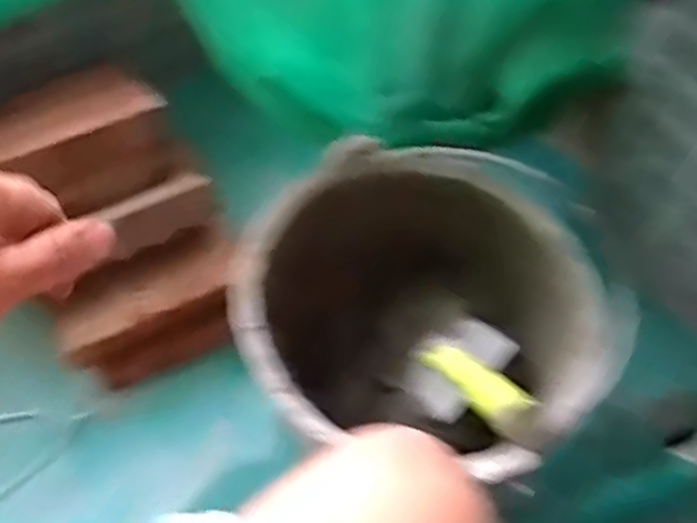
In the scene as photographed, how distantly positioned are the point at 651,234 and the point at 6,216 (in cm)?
73.0

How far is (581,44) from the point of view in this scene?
2.841 feet

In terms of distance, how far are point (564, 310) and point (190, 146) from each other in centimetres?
44.0

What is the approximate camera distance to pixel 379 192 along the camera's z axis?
2.656ft

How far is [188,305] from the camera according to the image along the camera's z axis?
83.8cm

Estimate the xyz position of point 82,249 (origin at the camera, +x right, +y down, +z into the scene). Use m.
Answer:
(-0.127, -0.006, 0.366)

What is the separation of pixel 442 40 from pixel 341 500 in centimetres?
62.1

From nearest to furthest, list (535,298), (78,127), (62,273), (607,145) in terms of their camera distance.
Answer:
1. (62,273)
2. (535,298)
3. (78,127)
4. (607,145)

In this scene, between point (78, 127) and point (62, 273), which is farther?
point (78, 127)

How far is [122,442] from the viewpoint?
0.836 meters

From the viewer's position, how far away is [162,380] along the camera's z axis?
2.828 ft

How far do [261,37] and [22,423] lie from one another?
494 millimetres

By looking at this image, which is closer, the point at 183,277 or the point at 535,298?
the point at 535,298

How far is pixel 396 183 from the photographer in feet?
2.648

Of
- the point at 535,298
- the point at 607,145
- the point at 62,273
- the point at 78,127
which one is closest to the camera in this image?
the point at 62,273

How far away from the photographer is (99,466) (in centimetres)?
82.4

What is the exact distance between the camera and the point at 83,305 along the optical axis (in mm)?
809

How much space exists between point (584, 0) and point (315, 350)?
18.44 inches

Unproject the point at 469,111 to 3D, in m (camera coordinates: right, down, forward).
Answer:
(0.136, -0.169, 0.888)

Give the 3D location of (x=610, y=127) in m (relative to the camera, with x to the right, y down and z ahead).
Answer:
(0.302, -0.155, 0.920)

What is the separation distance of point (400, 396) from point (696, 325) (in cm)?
33.3

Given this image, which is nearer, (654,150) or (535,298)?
(535,298)

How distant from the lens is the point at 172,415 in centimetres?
85.6
